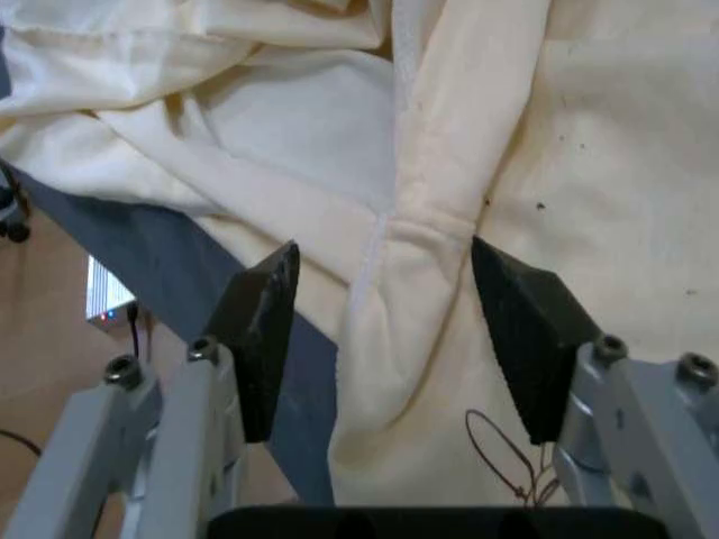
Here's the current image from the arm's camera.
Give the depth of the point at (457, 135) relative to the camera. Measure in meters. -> 0.150
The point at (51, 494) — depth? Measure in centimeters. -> 6.1
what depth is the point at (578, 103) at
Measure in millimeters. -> 144
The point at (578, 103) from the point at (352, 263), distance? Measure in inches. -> 4.2
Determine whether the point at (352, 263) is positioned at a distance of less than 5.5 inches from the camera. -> No.
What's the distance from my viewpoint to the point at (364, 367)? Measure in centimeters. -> 15.2
